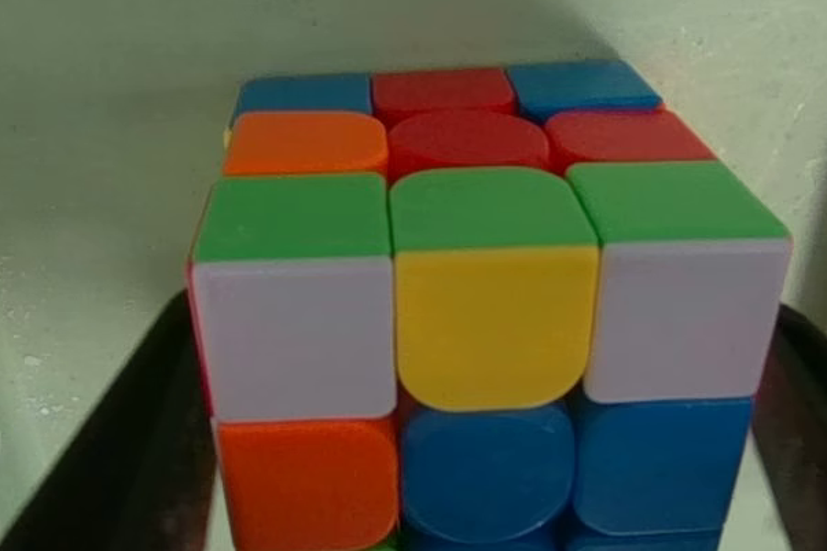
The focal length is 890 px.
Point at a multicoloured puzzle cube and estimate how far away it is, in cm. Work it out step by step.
Pixel: (492, 256)
Edge pixels: (204, 371), (766, 343)
Size in pixels = sqrt((766 - 204)^2 + (371 - 343)^2) = 563 px
True size: about 5.3 cm
Depth = focal length * true size / size in pixels = 890 * 5.3 / 563 = 8.4 cm
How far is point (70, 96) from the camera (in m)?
0.12
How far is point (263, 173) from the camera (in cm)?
9.3
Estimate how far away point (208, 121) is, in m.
0.13
